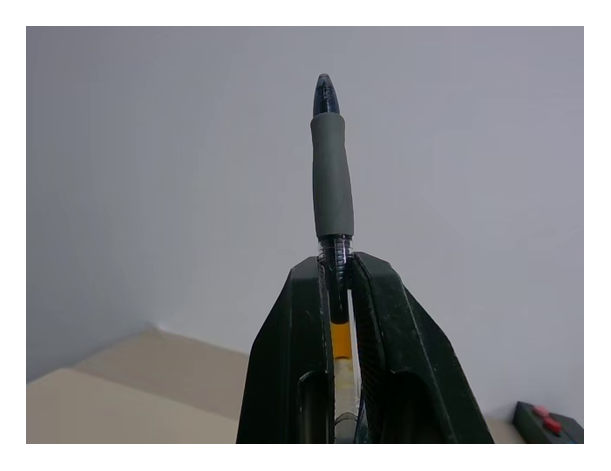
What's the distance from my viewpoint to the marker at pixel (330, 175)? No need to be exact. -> Approx. 0.11 m.
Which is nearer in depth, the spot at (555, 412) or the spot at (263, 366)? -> The spot at (263, 366).
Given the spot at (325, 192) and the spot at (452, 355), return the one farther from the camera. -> The spot at (325, 192).
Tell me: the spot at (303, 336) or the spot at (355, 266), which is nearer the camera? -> The spot at (303, 336).
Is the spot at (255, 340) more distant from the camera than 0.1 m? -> No.
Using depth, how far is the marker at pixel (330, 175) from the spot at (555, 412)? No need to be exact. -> Approx. 0.72 m.
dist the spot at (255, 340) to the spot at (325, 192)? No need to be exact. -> Approx. 0.06 m.
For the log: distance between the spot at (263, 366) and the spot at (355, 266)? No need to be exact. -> Approx. 0.04 m.
